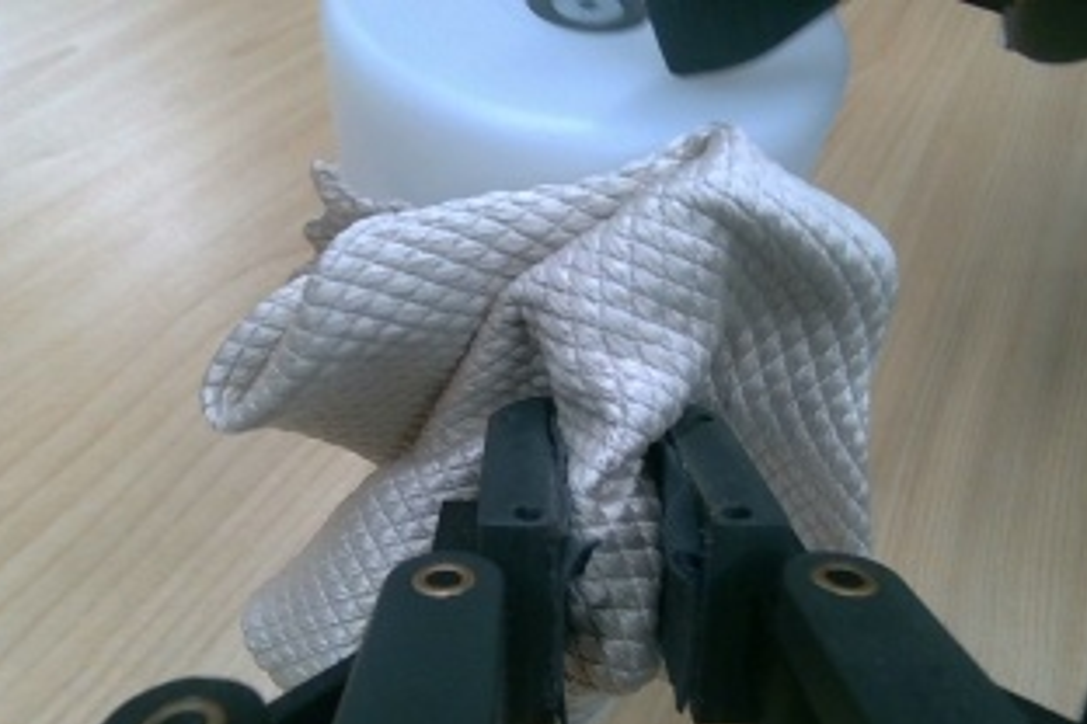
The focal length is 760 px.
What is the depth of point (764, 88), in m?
0.110
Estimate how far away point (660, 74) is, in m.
0.110
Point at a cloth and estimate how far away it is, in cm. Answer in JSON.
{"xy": [566, 315], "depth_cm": 8.8}
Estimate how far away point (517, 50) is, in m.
0.109
